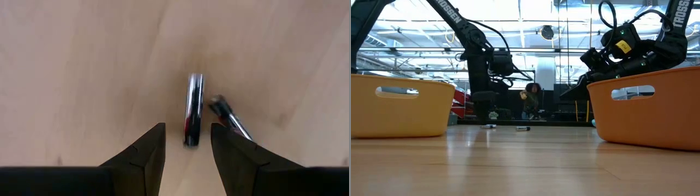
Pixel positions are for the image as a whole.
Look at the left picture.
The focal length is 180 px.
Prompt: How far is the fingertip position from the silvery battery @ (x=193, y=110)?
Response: 1.5 centimeters

